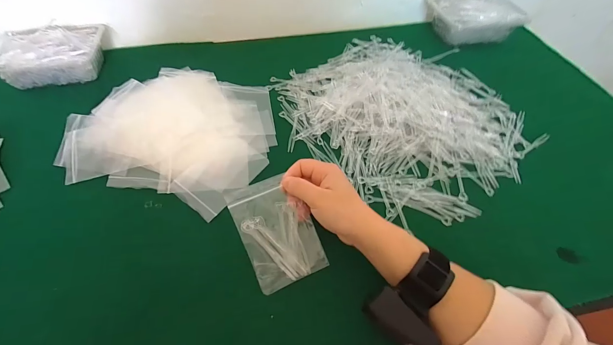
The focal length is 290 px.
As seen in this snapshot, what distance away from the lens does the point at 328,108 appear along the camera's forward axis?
469 mm

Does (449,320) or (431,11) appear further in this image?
(431,11)

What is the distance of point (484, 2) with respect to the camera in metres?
0.590

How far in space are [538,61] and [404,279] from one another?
1.976ft

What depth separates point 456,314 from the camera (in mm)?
272

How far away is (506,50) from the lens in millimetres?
639

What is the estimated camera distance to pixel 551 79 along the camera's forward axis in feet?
1.893

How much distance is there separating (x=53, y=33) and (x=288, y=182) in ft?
1.719

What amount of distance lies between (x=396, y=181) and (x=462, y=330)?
0.194 meters

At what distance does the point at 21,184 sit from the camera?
39.4 cm

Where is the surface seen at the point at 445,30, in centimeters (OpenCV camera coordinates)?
(28.5, -29.1, 59.6)

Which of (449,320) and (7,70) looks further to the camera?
(7,70)

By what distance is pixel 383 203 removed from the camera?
393mm

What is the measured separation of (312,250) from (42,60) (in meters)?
0.528

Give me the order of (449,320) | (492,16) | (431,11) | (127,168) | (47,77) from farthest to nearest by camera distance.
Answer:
(431,11)
(492,16)
(47,77)
(127,168)
(449,320)

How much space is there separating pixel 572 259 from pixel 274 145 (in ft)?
1.343

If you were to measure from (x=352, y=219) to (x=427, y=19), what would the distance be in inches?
22.70

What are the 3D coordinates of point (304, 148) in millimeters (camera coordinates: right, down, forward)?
(-4, -37, 446)

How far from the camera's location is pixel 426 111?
463 millimetres

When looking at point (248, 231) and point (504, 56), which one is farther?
point (504, 56)

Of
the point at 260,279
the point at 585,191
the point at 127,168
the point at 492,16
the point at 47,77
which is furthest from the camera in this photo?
the point at 492,16

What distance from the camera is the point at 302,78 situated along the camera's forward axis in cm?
53.7

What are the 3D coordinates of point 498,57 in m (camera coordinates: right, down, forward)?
(0.424, -0.254, 0.642)
